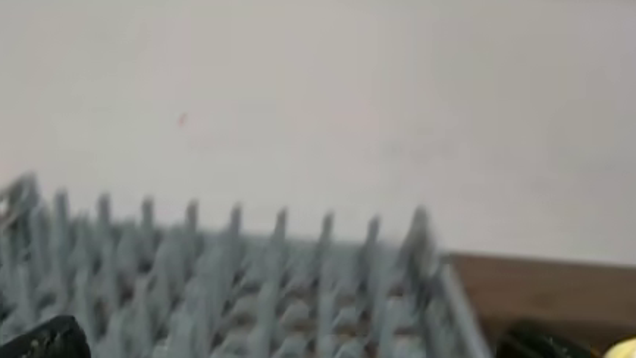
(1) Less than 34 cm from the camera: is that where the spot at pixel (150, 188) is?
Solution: No.
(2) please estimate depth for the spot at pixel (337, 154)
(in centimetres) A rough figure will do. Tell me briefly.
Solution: 63 cm.
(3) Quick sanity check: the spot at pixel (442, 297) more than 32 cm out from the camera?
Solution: Yes.
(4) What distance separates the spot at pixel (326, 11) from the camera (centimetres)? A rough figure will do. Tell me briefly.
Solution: Somewhere near 57 cm.
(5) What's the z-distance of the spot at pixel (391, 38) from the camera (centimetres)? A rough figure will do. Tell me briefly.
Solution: Somewhere near 58 cm.
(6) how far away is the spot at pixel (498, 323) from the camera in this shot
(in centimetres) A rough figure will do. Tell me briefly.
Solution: The spot at pixel (498, 323) sits about 53 cm away.
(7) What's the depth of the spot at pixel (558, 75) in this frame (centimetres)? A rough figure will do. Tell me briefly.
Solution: The spot at pixel (558, 75) sits about 60 cm away.
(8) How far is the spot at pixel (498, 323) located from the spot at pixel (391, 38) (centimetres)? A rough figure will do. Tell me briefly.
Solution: Straight line: 35 cm.
